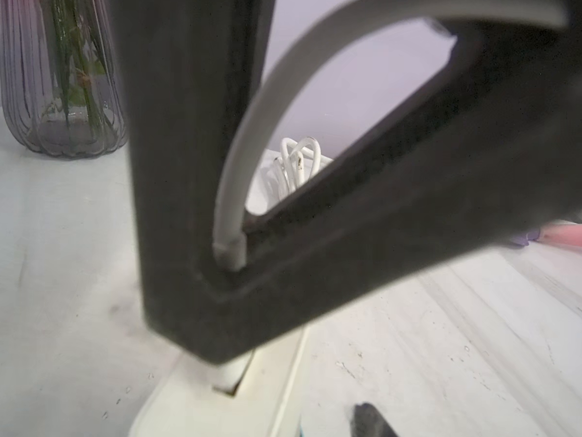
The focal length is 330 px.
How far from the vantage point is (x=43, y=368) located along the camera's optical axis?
142 mm

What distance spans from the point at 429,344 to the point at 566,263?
230mm

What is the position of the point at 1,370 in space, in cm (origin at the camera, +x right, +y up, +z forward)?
(-13.0, -6.4, 13.6)

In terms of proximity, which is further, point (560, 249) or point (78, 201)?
point (560, 249)

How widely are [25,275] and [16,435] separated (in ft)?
0.29

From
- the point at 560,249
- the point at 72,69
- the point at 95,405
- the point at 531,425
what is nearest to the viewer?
the point at 95,405

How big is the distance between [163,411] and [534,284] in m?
0.33

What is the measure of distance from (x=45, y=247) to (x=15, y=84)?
0.15 meters

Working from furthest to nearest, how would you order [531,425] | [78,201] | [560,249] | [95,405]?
[560,249]
[78,201]
[531,425]
[95,405]

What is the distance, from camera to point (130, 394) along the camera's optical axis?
5.61 inches

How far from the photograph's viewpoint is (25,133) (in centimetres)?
27.1

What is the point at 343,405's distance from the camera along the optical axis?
6.39 inches

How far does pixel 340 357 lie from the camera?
0.607 feet

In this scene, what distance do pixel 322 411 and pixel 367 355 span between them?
46 mm

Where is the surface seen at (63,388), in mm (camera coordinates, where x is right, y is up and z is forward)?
(-101, -71, 137)

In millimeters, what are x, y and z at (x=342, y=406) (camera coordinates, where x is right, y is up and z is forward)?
(25, -89, 161)

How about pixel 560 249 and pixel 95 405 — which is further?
pixel 560 249

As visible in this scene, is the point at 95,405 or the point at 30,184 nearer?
the point at 95,405

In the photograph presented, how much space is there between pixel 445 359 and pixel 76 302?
218mm

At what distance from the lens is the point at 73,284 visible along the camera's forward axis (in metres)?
0.18

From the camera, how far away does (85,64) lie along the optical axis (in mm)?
270

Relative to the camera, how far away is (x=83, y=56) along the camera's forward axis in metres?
0.27

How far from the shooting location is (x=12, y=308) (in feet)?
0.53
